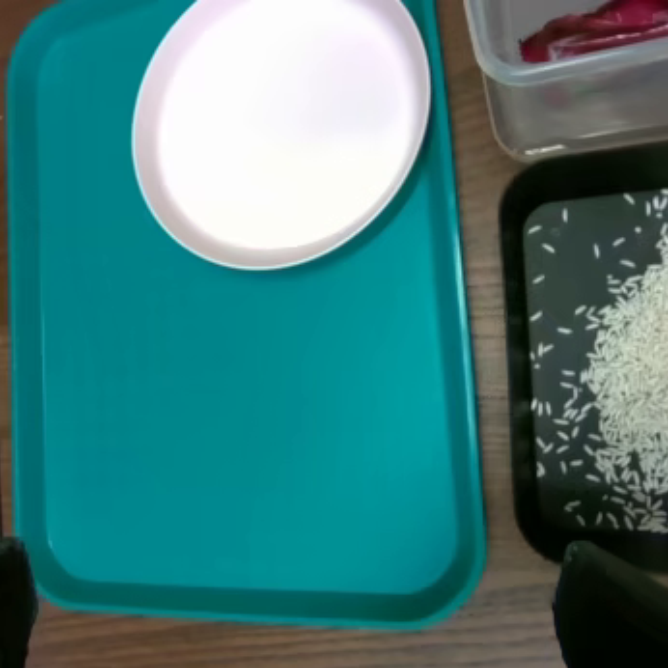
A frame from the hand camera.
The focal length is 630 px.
To line the gripper up with the small white bowl seen at [282, 109] in its own frame, it must move 44 mm up.
To grasp the teal tray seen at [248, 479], the jaws have to slide left.
The lateral move that lines the hand up with the small white bowl seen at [282, 109] is 8 mm left.
The camera's distance to the teal tray comes out to 374 mm.
